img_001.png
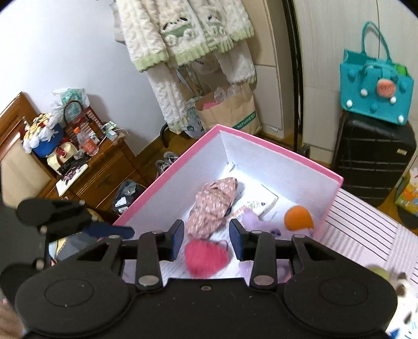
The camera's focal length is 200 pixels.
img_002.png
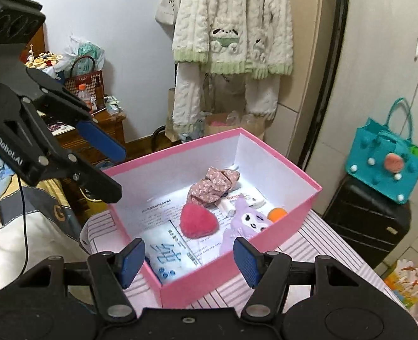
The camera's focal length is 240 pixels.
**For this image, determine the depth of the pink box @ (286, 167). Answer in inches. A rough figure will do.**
15

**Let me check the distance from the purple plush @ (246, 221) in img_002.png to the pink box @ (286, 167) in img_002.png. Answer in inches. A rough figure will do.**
5

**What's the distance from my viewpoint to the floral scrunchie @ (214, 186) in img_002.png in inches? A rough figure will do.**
15

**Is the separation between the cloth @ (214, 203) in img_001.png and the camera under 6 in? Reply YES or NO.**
NO

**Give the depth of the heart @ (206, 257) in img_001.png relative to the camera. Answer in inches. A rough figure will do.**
10

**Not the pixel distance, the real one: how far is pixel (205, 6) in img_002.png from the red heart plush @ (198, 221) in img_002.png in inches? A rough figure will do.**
29

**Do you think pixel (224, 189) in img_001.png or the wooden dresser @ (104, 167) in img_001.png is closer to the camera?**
pixel (224, 189) in img_001.png

